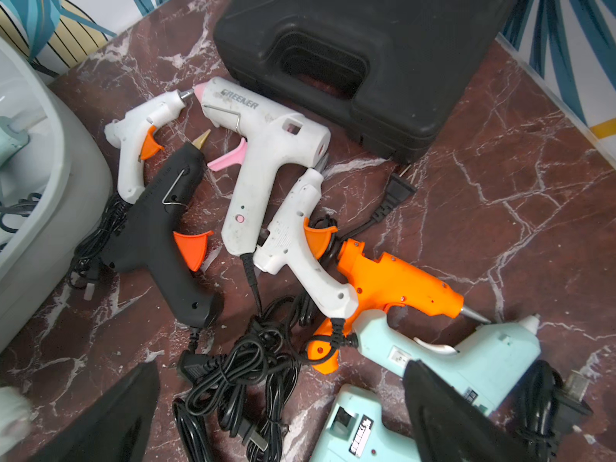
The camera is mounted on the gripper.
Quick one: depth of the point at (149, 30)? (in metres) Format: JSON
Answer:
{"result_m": 0.334}
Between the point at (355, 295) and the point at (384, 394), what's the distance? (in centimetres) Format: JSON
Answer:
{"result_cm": 9.8}
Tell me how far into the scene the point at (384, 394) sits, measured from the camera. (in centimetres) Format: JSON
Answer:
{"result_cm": 23.9}
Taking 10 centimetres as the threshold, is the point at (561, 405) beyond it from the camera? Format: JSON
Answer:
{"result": true}
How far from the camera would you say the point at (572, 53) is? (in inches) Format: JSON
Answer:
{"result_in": 11.3}
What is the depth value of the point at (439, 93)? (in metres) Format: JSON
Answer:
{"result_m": 0.210}
